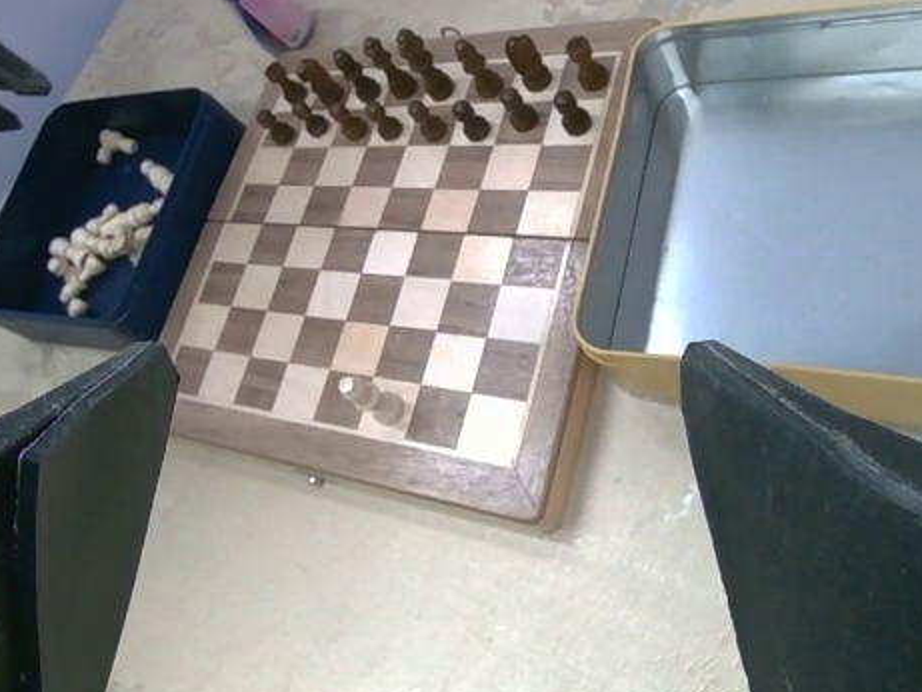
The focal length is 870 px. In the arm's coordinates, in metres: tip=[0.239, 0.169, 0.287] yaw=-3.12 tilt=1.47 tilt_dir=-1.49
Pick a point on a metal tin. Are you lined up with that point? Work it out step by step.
Metal tin: at (821, 235)
Spot straight below the gripper: (753, 619)
Gap right in the picture ≈ 0.064 m
Gap up in the picture ≈ 0.167 m
Picture right, in the arm's axes = (cos(yaw), sin(yaw)) = (cos(-3.12), sin(-3.12)) = (-1.000, -0.022)
Picture up, in the arm's axes = (-sin(yaw), cos(yaw)) = (0.022, -1.000)
Move = gap right * picture right + gap up * picture up = 0.064 * (-1.000, -0.022) + 0.167 * (0.022, -1.000) = (-0.060, -0.168) m
Target = tip + move = (0.239, 0.169) + (-0.060, -0.168) = (0.179, 0.001) m
Length of the move = sqrt((-0.060)^2 + (-0.168)^2) = 0.178 m
Lined up (within 0.02 m)? 0.178 >= 0.02, so no
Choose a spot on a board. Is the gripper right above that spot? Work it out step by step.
Board: at (391, 255)
Spot straight below the gripper: (753, 619)
Gap right in the picture ≈ -0.159 m
Gap up in the picture ≈ 0.207 m
Picture right, in the arm's axes = (cos(yaw), sin(yaw)) = (cos(-3.12), sin(-3.12)) = (-1.000, -0.022)
Picture up, in the arm's axes = (-sin(yaw), cos(yaw)) = (0.022, -1.000)
Move = gap right * picture right + gap up * picture up = -0.159 * (-1.000, -0.022) + 0.207 * (0.022, -1.000) = (0.164, -0.204) m
Target = tip + move = (0.239, 0.169) + (0.164, -0.204) = (0.403, -0.035) m
Length of the move = sqrt(0.164^2 + (-0.204)^2) = 0.262 m
Lined up (within 0.02 m)? 0.262 >= 0.02, so no
